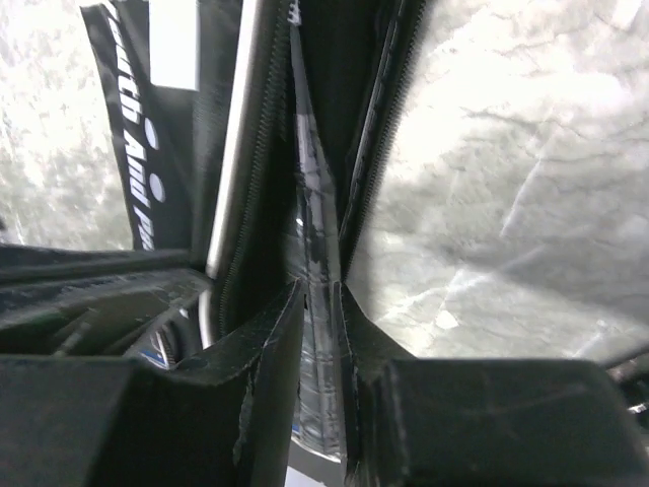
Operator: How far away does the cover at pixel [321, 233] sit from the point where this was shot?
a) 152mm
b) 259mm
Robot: a
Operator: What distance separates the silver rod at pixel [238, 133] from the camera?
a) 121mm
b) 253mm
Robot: a
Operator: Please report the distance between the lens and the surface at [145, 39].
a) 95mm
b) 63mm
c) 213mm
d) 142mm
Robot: d
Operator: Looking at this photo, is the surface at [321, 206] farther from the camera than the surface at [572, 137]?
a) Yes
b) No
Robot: a
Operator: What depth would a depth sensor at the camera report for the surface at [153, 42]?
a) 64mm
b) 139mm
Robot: b
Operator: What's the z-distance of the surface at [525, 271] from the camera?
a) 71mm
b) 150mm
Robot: b
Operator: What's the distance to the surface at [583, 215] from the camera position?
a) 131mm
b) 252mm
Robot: a
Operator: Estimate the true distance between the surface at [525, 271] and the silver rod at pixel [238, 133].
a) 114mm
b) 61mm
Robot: a
